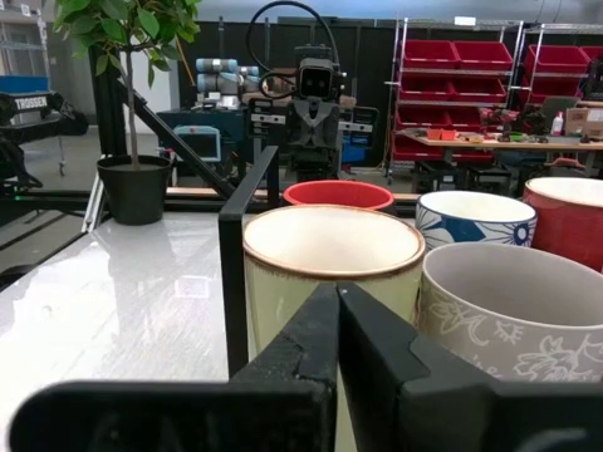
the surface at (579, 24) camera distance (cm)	437.5
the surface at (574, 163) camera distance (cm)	288.8
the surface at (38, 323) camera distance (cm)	40.1
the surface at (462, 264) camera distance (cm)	26.5
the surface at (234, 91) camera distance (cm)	274.9
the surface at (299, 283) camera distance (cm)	17.5
